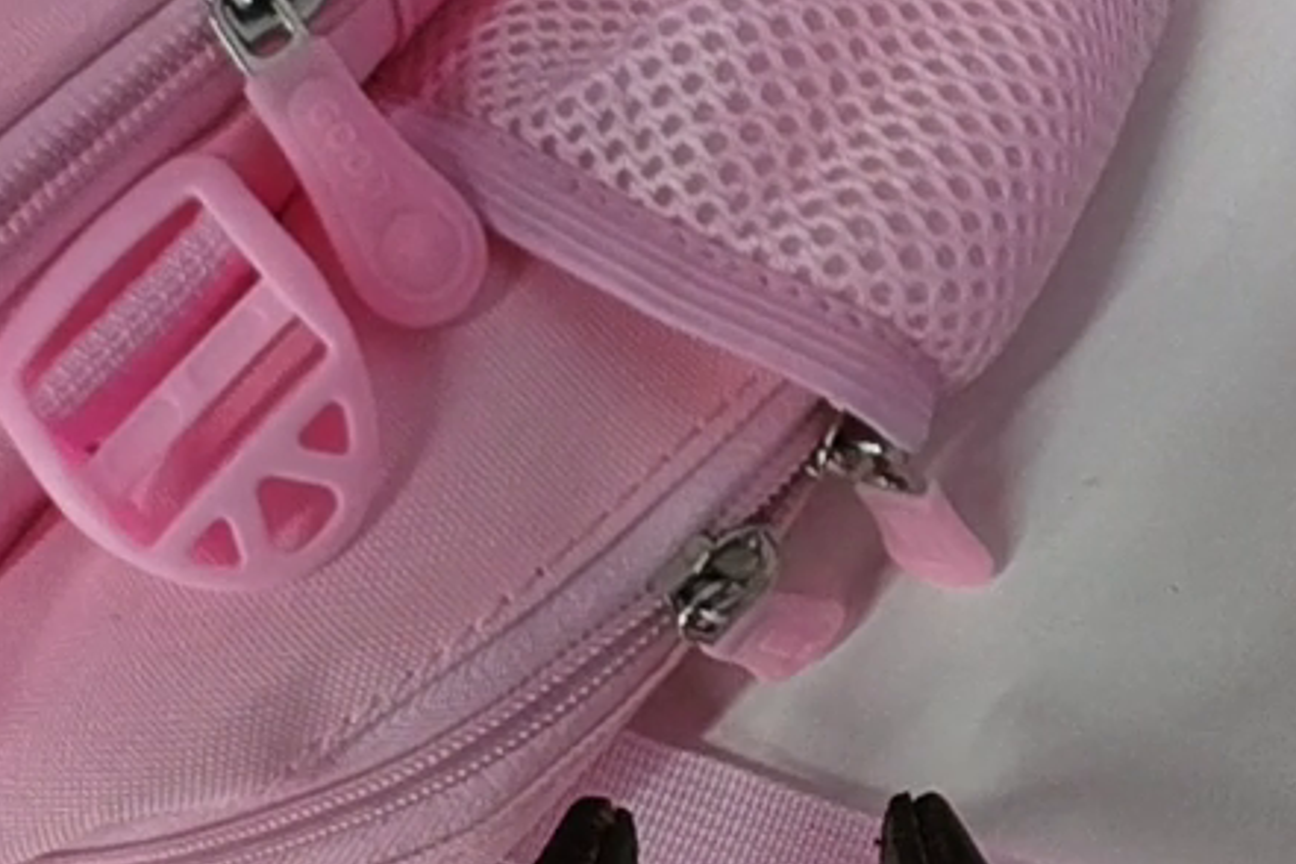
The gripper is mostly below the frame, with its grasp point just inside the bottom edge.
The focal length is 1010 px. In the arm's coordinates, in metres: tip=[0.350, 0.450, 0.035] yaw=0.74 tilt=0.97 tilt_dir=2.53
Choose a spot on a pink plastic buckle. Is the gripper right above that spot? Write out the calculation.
Pink plastic buckle: at (189, 412)
Going straight down, the gripper lands at: (862, 825)
Error right in the image: about -0.037 m
Error up in the image: about 0.030 m
Image right, in the arm's axes = (cos(yaw), sin(yaw)) = (cos(0.74), sin(0.74)) = (0.738, 0.674)
Image up, in the arm's axes = (-sin(yaw), cos(yaw)) = (-0.674, 0.738)
Move = error right * image right + error up * image up = -0.037 * (0.738, 0.674) + 0.030 * (-0.674, 0.738) = (-0.048, -0.003) m
New position = tip + move = (0.350, 0.450) + (-0.048, -0.003) = (0.302, 0.447) m
Distance to move = sqrt((-0.048)^2 + (-0.003)^2) = 0.048 m
Lined up (within 0.02 m)? 0.048 >= 0.02, so no
